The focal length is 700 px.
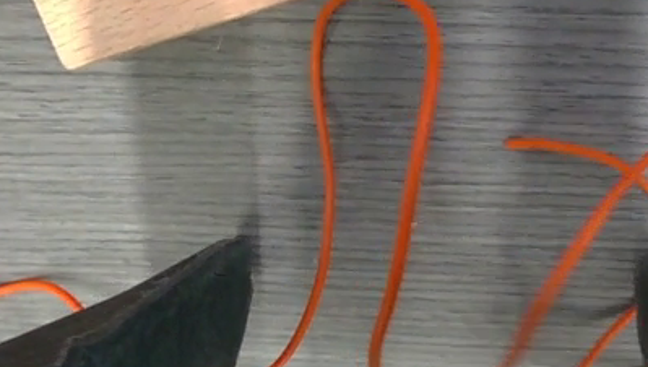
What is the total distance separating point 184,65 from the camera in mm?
148

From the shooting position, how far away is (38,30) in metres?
0.151

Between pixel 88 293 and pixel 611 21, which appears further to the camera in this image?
pixel 88 293

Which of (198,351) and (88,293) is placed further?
(88,293)

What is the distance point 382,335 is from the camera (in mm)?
158

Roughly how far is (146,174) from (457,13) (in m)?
0.073

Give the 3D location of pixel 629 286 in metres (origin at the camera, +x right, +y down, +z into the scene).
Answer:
(0.066, 0.023, 0.144)

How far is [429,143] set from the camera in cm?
14.3

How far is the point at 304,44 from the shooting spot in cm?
14.2

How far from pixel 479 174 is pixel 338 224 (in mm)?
32

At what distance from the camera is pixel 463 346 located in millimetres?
155

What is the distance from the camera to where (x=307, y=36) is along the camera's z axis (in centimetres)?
14.1

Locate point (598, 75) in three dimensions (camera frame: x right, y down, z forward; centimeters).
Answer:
(5.4, -2.1, 13.2)

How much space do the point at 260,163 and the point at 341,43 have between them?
0.100 ft

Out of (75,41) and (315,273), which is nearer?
(75,41)

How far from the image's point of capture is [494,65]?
0.135 meters

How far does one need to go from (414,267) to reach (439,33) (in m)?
0.050

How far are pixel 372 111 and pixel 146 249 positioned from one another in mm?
59

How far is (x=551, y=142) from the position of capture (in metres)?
0.138

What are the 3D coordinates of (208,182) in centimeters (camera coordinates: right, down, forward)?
(-2.3, 0.0, 15.4)
